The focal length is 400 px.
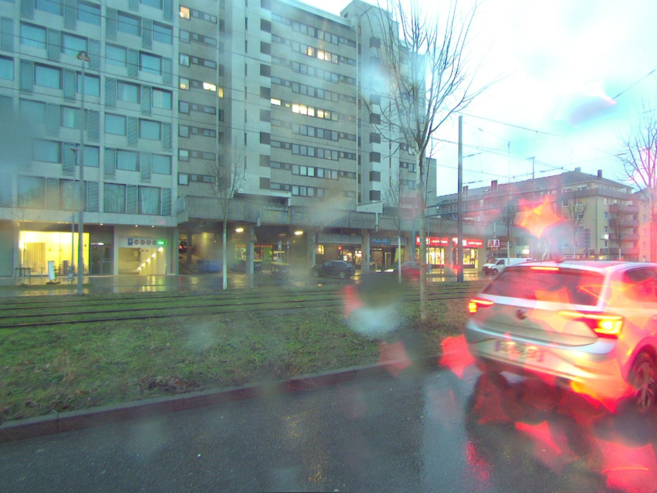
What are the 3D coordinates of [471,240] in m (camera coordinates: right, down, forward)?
(20.24, -0.87, 58.60)

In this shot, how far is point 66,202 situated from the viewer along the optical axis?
102ft

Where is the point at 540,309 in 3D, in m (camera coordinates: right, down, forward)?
(2.05, 0.59, 4.05)

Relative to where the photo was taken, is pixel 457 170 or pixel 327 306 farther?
pixel 457 170

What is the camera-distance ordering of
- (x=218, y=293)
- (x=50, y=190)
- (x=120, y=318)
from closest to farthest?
(x=120, y=318) < (x=218, y=293) < (x=50, y=190)

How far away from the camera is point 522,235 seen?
62724 mm

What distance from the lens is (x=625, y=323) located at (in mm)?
3909

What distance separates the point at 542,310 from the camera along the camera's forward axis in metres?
4.08

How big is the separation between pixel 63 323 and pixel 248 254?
32751 mm

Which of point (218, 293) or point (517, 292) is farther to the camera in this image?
point (218, 293)

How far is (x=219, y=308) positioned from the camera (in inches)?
379

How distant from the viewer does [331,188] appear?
5953 cm

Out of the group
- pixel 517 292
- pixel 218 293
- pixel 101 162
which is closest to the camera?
pixel 517 292

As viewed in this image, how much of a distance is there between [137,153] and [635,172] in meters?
33.8

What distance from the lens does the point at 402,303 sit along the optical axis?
10.9 m

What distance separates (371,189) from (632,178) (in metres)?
47.6

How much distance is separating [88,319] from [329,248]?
146 feet

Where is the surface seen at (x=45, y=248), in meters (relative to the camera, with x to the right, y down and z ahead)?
(-23.10, 0.15, 31.77)

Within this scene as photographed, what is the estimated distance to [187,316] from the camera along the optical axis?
796cm

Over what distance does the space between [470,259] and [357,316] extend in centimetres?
6235

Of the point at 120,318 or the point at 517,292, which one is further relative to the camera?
the point at 120,318

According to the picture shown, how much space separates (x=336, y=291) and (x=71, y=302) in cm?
800

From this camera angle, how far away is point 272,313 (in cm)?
858
